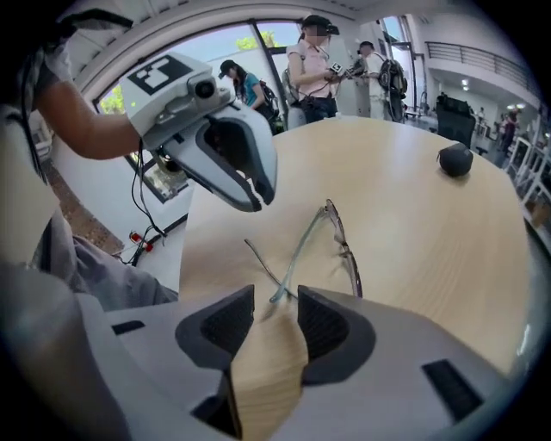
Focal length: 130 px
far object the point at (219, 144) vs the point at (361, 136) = the point at (361, 136)
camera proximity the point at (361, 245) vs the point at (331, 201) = the point at (361, 245)
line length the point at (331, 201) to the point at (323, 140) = 0.33 m
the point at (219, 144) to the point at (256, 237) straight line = 0.14 m
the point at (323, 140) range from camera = 0.40 m
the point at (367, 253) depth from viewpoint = 0.13 m
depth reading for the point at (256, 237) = 0.20 m
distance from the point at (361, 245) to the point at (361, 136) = 0.43 m
